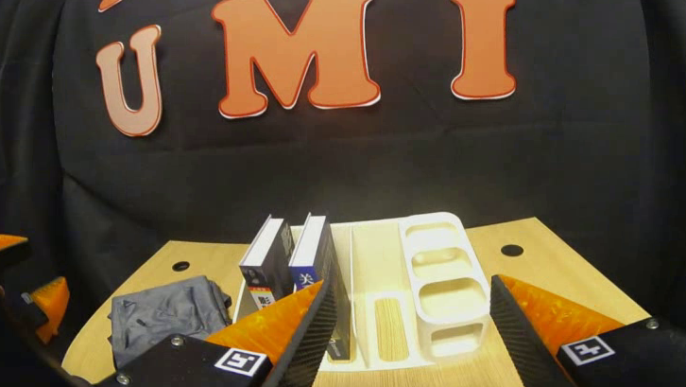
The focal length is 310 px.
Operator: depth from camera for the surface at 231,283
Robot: 69.2 centimetres.
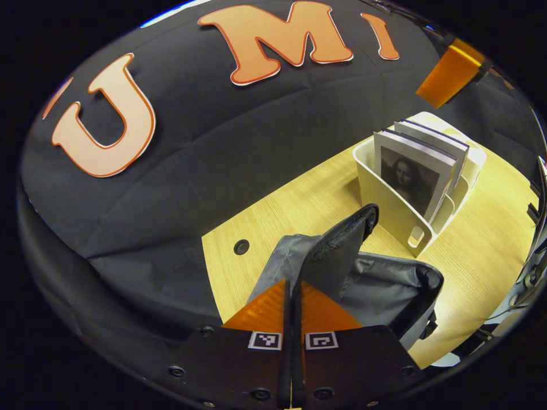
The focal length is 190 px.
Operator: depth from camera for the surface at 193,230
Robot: 63.4 centimetres.
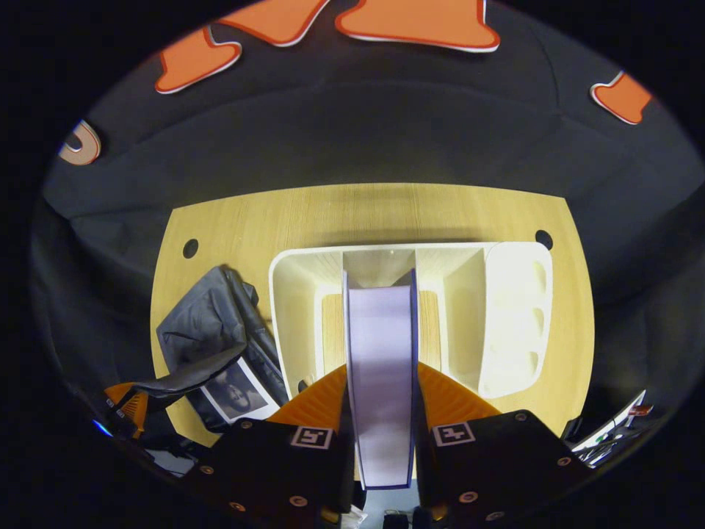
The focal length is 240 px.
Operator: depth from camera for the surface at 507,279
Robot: 24.2 centimetres.
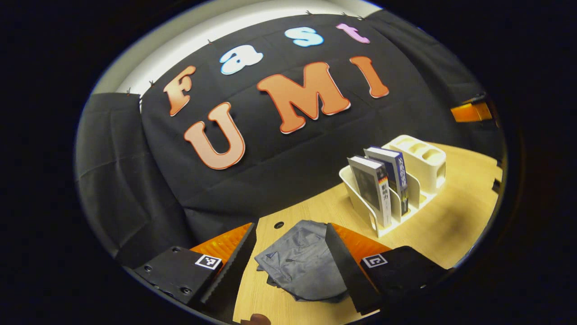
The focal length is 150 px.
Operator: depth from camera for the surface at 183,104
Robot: 58.9 centimetres.
